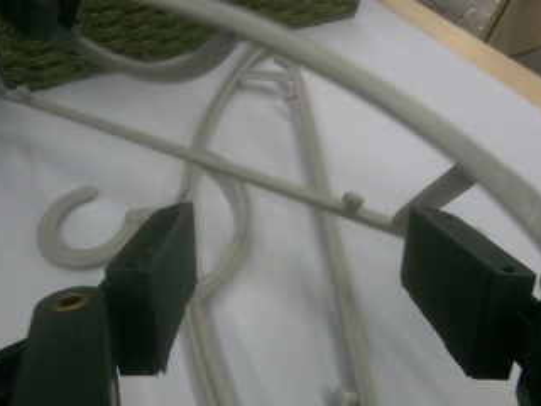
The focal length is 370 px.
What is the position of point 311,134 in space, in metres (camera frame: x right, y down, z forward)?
(0.033, -0.055, 0.296)

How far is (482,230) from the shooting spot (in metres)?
0.259

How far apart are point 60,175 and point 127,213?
0.068 meters

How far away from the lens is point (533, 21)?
1628mm

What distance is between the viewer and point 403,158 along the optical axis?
0.976 feet

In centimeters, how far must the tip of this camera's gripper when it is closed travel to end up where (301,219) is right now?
14.1

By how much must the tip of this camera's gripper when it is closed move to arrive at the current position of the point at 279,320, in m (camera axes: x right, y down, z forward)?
(-0.002, 0.060, 0.095)

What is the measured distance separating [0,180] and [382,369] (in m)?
0.275

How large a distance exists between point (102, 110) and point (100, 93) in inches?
0.95

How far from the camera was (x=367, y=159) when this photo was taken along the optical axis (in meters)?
0.293

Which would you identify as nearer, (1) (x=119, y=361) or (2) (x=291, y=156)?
(1) (x=119, y=361)

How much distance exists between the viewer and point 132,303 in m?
0.069

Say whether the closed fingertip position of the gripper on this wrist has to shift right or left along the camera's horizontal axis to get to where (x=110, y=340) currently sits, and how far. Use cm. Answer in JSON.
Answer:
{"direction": "left", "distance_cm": 3.4}

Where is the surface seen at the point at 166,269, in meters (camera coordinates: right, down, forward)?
(-0.022, 0.014, 0.078)

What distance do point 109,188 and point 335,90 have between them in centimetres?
21.9

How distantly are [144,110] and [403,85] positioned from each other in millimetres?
245

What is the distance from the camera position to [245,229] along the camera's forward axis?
23.7 centimetres

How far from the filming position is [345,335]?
204 millimetres

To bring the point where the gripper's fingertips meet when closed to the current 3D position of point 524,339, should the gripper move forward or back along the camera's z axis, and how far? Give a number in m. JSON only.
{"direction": "back", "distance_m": 0.044}

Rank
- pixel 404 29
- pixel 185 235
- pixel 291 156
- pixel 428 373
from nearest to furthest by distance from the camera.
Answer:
1. pixel 185 235
2. pixel 428 373
3. pixel 291 156
4. pixel 404 29

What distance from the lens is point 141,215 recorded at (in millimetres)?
235

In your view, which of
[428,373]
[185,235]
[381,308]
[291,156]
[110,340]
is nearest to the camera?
[110,340]

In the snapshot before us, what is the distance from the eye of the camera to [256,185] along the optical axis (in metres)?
0.263

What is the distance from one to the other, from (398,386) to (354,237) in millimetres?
92

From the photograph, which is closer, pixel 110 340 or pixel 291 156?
pixel 110 340

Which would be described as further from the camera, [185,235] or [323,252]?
[323,252]

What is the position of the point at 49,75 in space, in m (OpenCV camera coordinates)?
(-0.189, -0.109, 0.311)
